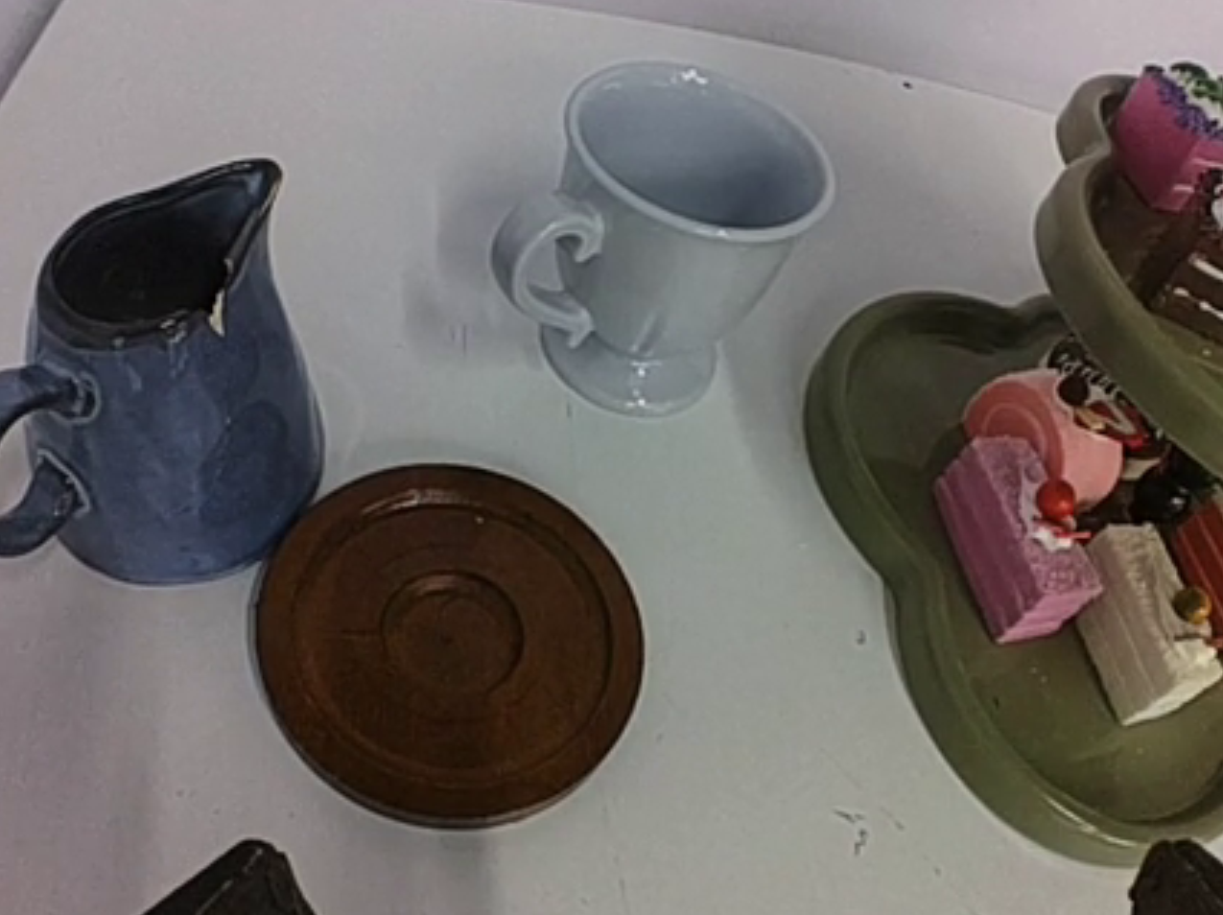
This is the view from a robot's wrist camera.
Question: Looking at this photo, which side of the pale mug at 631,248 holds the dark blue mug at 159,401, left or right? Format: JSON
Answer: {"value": "left"}

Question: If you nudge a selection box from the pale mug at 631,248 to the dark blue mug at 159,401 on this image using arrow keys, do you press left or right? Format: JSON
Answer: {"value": "left"}

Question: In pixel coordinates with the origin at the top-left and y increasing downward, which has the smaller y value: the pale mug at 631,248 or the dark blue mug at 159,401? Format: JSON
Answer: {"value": "the pale mug"}

